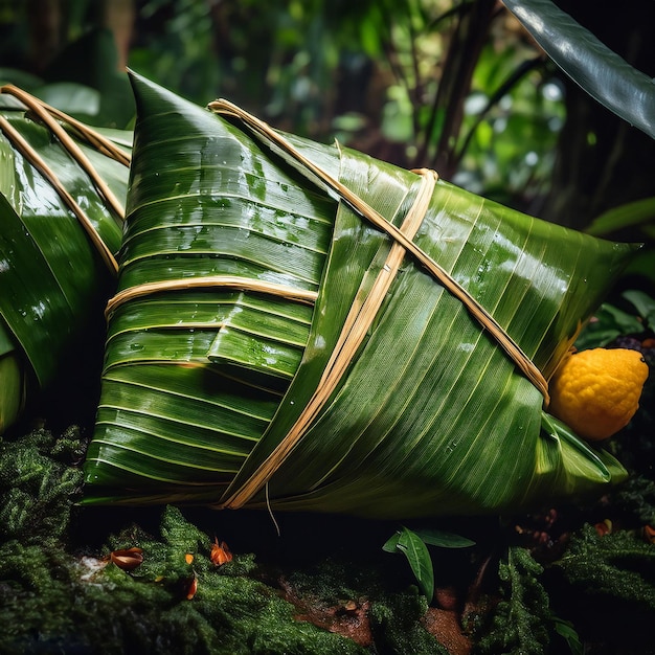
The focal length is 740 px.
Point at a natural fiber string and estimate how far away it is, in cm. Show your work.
Location: (341, 348)
Opposite edges: (234, 509), (435, 173)
Size in the image = sqrt((435 - 234)^2 + (509 - 173)^2) = 392 px
Real size ≈ 17.0 cm
Distance = focal length * real size / size in the image = 740 * 17.0 / 392 = 32.1 cm
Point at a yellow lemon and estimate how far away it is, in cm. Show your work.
Location: (597, 390)
Opposite edges: (558, 418), (642, 358)
Size in the image = sqrt((642 - 558)^2 + (418 - 358)^2) = 103 px
Real size ≈ 5.2 cm
Distance = focal length * real size / size in the image = 740 * 5.2 / 103 = 37.4 cm
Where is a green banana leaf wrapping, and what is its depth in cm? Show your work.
Location: (329, 334)
Opposite edges: (119, 284), (622, 468)
Size in the image = sqrt((622 - 119)^2 + (468 - 284)^2) = 536 px
Real size ≈ 24.0 cm
Distance = focal length * real size / size in the image = 740 * 24.0 / 536 = 33.1 cm
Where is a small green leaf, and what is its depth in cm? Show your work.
Location: (418, 561)
Opposite edges: (404, 527), (431, 599)
Size in the image = sqrt((431 - 404)^2 + (599 - 527)^2) = 77 px
Real size ≈ 3.5 cm
Distance = focal length * real size / size in the image = 740 * 3.5 / 77 = 33.6 cm
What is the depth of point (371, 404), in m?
0.322
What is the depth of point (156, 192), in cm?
34.1
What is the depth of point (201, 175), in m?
0.336
